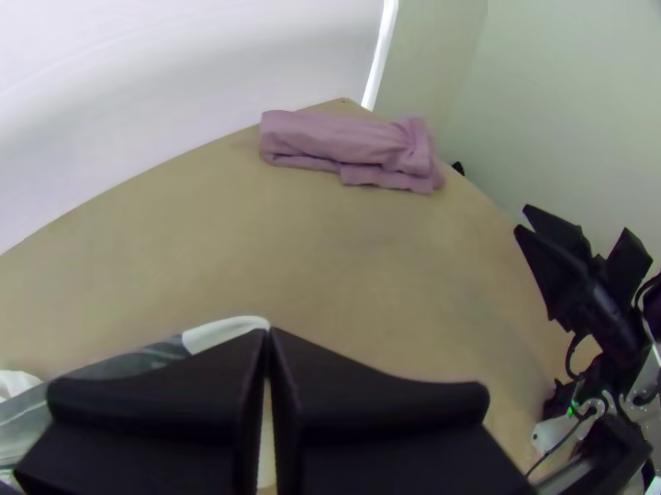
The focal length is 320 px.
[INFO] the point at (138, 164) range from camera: 48 cm
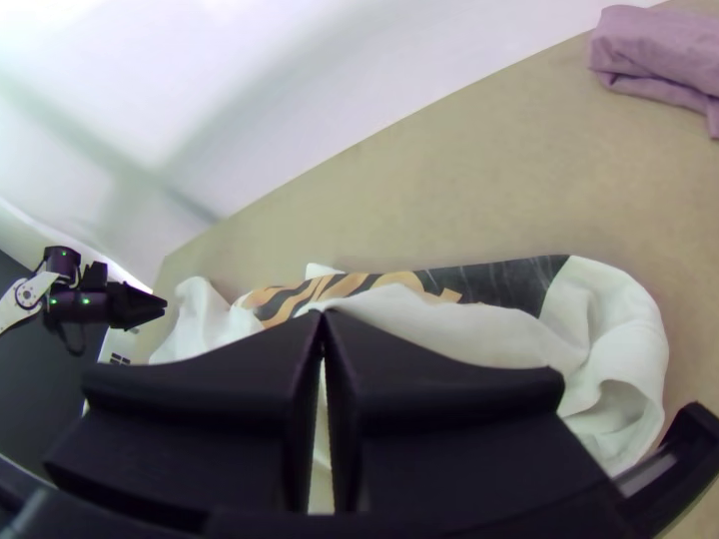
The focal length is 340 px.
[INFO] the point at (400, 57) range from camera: 40 cm
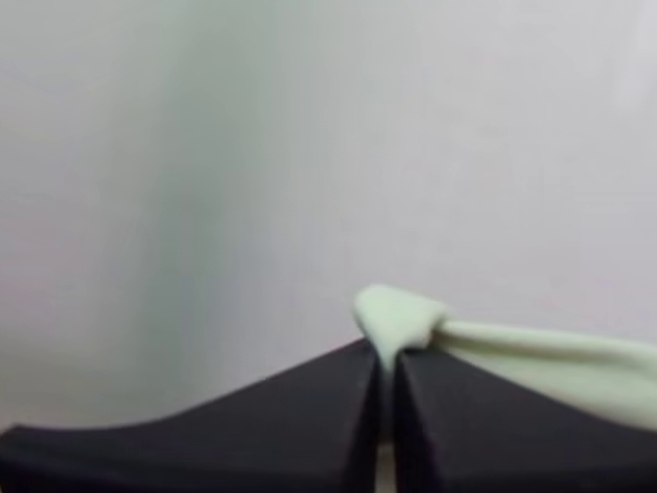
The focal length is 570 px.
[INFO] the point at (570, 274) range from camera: 42 cm
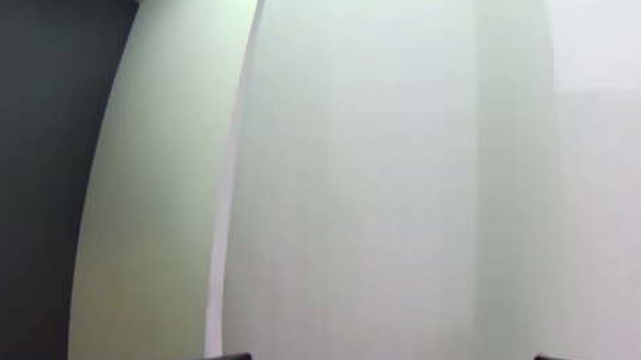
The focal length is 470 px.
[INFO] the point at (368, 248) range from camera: 75 cm
